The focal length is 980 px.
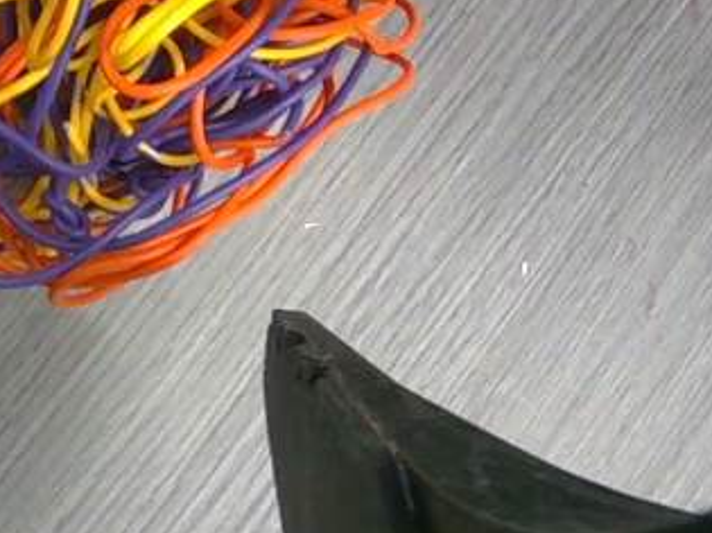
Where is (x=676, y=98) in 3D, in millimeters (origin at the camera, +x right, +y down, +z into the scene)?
(76, -42, 259)

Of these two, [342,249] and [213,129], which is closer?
[213,129]

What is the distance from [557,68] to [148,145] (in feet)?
0.407

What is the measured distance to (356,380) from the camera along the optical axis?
0.356ft

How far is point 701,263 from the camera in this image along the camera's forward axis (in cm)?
27.4

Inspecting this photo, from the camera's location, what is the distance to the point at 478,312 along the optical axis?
9.18 inches

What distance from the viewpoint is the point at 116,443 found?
0.186 meters

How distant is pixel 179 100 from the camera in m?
0.137

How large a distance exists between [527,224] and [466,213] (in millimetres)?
18

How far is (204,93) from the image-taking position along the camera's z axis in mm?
143

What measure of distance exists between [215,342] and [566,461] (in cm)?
10.3

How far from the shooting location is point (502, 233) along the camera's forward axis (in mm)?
234

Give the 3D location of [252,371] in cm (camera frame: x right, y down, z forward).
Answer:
(-2.1, 2.1, 20.1)

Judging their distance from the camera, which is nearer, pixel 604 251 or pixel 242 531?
pixel 242 531

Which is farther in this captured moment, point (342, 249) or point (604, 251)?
point (604, 251)

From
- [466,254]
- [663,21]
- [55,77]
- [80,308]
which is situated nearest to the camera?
[55,77]

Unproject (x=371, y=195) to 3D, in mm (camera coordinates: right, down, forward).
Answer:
(3, -15, 211)

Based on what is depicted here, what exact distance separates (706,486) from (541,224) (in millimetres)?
96

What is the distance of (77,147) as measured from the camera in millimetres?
136

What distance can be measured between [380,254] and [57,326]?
73 millimetres

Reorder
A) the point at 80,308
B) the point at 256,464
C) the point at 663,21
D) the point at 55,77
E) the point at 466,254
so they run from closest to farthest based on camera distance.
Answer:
the point at 55,77 < the point at 80,308 < the point at 256,464 < the point at 466,254 < the point at 663,21

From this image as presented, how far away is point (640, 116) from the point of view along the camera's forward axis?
9.98 inches

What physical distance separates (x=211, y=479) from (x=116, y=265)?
0.213 ft
